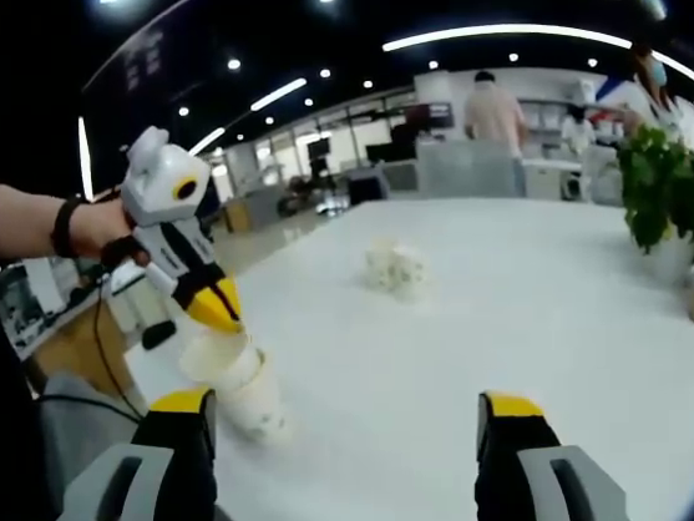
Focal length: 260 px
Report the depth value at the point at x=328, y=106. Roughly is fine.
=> 5.0 m
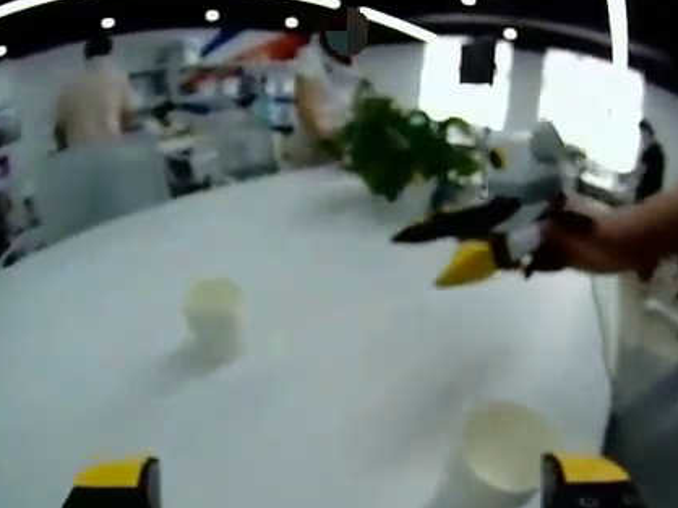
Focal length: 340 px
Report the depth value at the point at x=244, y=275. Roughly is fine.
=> 0.6 m
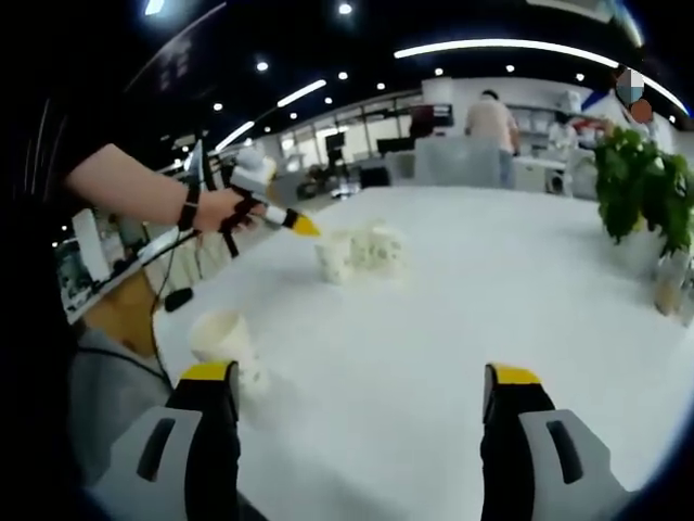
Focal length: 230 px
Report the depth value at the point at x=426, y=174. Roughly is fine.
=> 1.1 m
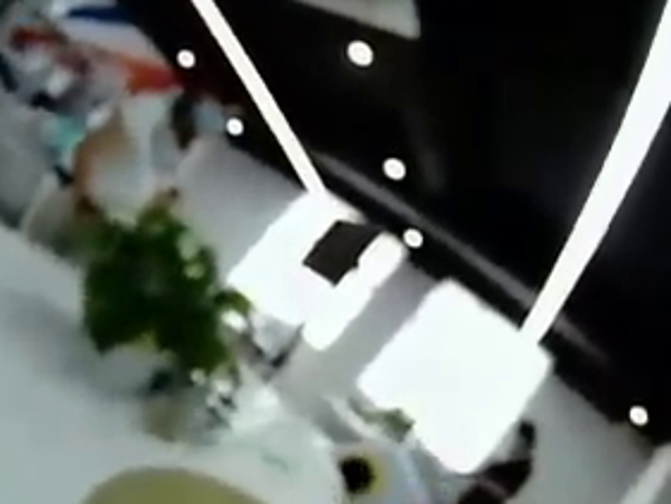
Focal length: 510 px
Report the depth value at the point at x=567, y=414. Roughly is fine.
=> 4.9 m
